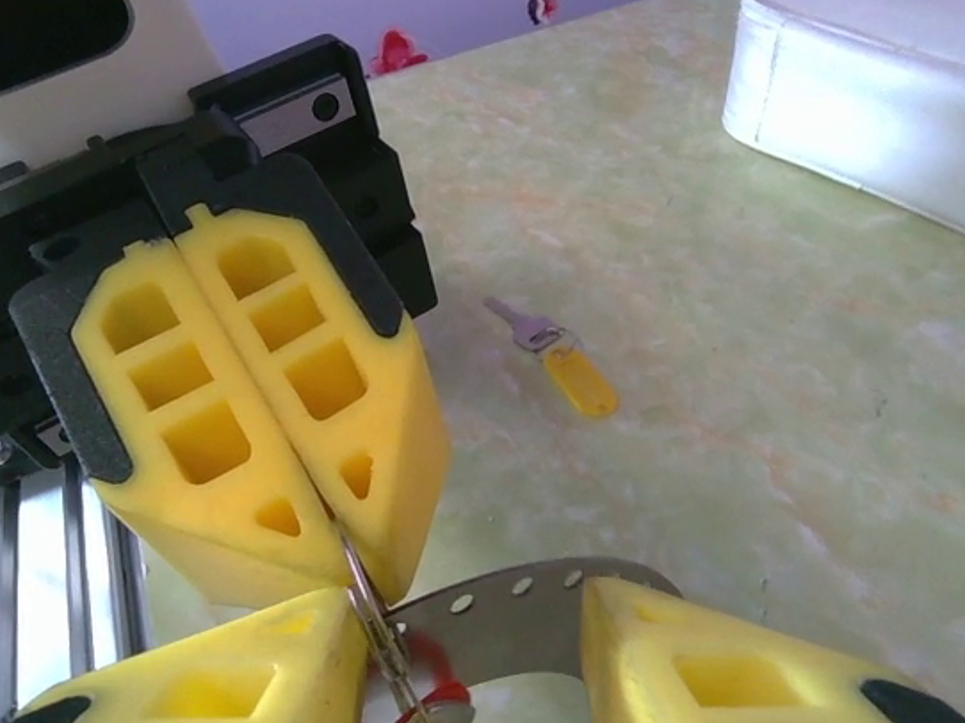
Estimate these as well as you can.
To aim at the white square case near (x=901, y=77), must I shift up or down in what my camera sees?
up
How far am I from the yellow-tagged key near (x=577, y=380), measured at the fingertips, in centimetres? A rough figure will do.
27 cm
how much further does the gripper need to advance to be level with the white square case near (x=901, y=77)
I need it in centimetres. A rough figure will do.
34 cm
Work out how far left or right the white square case near (x=901, y=77) is from the claw. I need it in centimetres. A rough figure will do.
24 cm right
